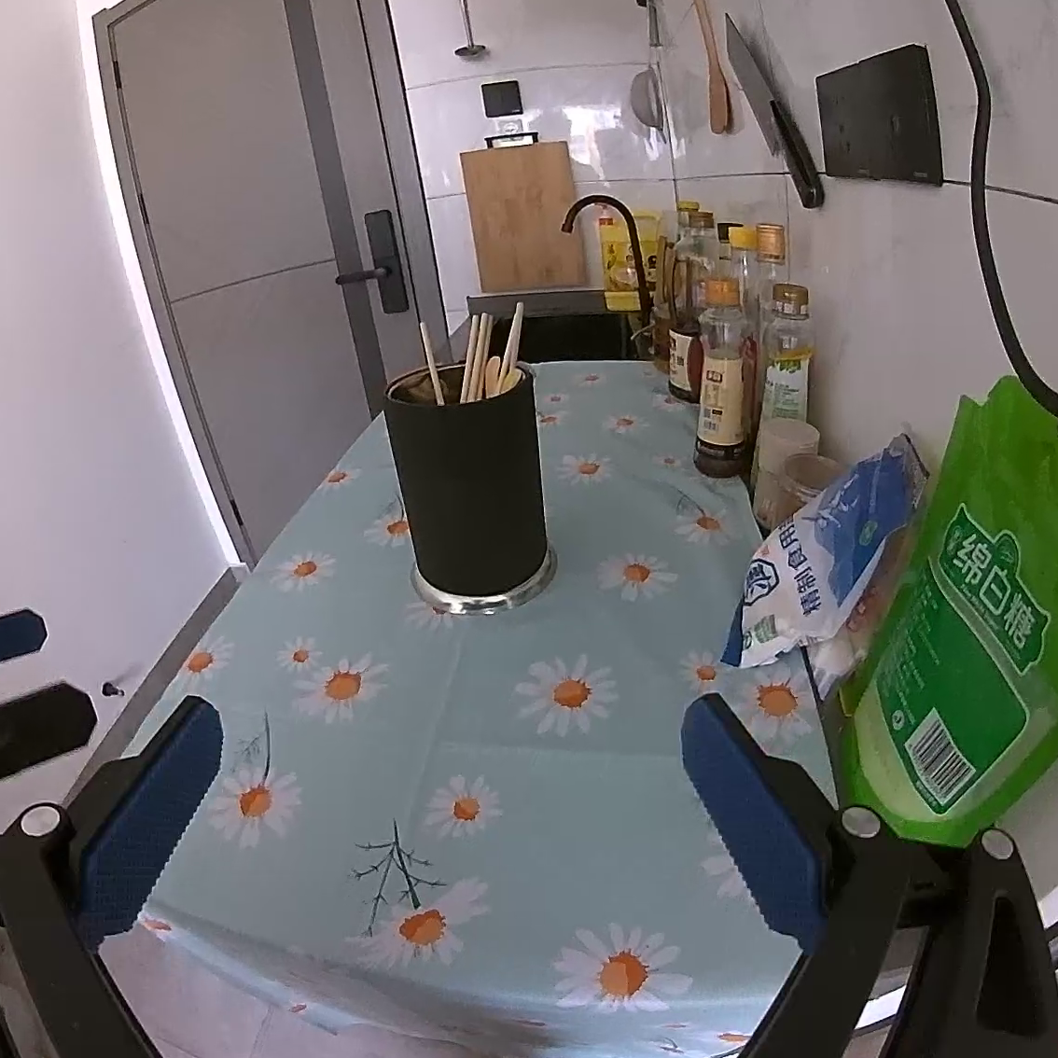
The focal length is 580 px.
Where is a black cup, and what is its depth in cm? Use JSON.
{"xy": [466, 462], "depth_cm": 37.5}
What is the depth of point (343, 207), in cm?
128.6
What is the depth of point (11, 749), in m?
0.102
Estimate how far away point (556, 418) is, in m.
0.722
